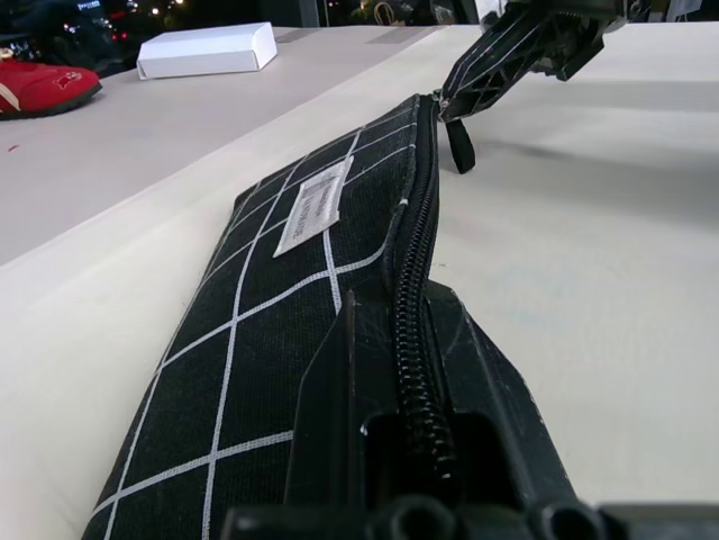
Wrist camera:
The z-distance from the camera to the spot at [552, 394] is 15.9 cm.
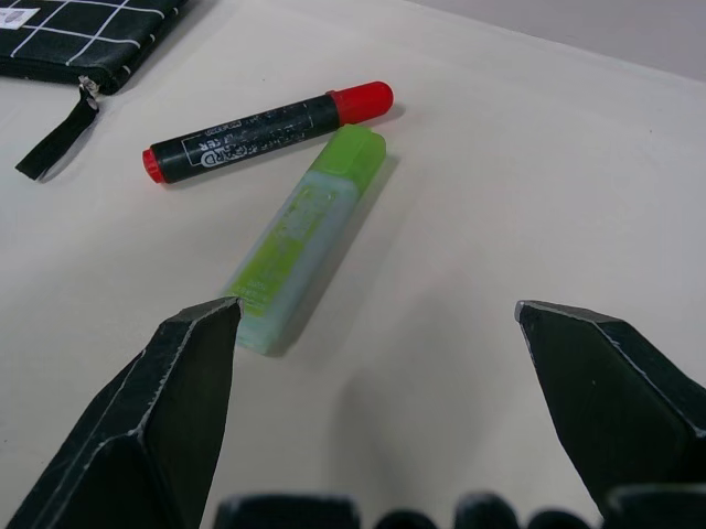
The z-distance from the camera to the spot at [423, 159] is 21.4 cm.
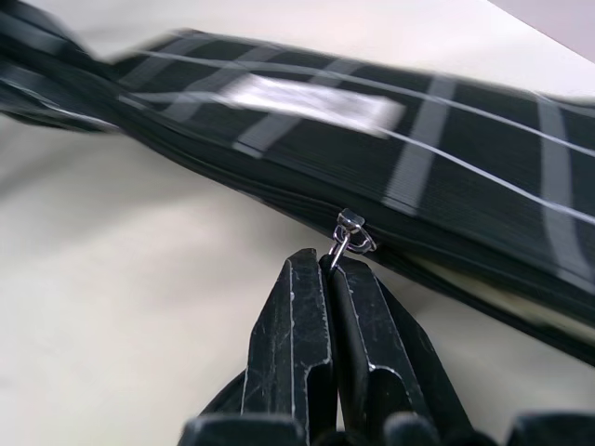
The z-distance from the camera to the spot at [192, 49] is 16.9 cm.
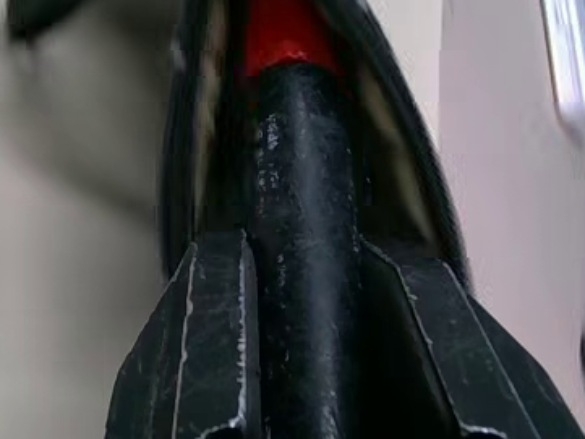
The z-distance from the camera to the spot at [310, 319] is 7.6 cm.
